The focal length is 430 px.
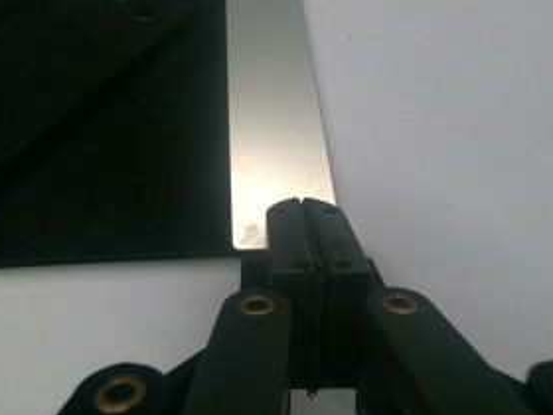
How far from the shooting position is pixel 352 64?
154 mm

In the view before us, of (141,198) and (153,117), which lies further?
(153,117)

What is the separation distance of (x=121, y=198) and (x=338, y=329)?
2.31 inches

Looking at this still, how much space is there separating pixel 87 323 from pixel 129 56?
8.4 centimetres

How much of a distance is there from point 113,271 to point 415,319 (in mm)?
78

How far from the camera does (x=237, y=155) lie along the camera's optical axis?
0.113m

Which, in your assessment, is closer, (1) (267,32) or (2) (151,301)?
(2) (151,301)

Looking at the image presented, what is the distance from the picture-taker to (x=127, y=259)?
11.2 cm

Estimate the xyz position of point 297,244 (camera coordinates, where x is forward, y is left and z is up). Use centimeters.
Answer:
(8.2, -0.4, -0.7)

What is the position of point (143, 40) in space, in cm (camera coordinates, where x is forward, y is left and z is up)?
(14.4, 4.5, 5.7)

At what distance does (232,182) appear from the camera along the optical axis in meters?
0.106

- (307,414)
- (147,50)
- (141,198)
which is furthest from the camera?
(147,50)

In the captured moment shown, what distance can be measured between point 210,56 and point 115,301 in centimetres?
8.7

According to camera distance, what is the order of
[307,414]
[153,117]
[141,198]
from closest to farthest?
[307,414] < [141,198] < [153,117]

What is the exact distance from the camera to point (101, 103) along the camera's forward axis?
12.5cm

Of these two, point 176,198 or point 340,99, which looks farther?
point 340,99

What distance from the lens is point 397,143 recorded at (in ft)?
0.447

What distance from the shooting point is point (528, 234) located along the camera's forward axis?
0.122m

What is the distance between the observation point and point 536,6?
17.3 centimetres

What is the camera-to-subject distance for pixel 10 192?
3.91 inches

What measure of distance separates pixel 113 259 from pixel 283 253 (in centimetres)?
5.6

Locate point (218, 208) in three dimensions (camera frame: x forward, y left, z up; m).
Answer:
(0.100, 0.014, 0.000)

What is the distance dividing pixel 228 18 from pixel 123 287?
10.8cm
